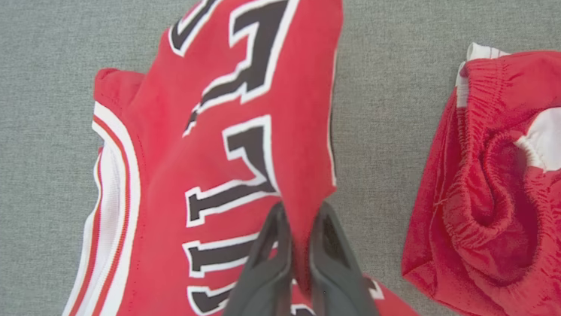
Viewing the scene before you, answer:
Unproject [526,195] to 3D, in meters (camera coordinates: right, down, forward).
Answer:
(0.120, 0.019, 0.170)

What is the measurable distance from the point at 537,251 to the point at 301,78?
0.14m

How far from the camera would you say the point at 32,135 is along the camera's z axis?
0.882ft

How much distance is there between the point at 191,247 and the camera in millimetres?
133

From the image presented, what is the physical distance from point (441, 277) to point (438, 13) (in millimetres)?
164

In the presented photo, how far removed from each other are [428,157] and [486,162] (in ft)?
0.14

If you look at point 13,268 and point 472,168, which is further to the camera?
point 13,268

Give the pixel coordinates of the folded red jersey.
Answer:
[163, 203]

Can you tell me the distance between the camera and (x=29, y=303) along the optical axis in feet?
0.83

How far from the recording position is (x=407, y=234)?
0.21 m

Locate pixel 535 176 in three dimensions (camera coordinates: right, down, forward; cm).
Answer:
(12.6, 0.9, 17.1)

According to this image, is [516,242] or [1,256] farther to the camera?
[1,256]

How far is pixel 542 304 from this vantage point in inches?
6.13

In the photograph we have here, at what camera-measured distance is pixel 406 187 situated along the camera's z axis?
0.21 meters

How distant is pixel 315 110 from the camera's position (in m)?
0.09

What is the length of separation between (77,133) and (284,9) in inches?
8.60

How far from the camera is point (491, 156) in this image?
0.582 ft

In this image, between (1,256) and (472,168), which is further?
(1,256)
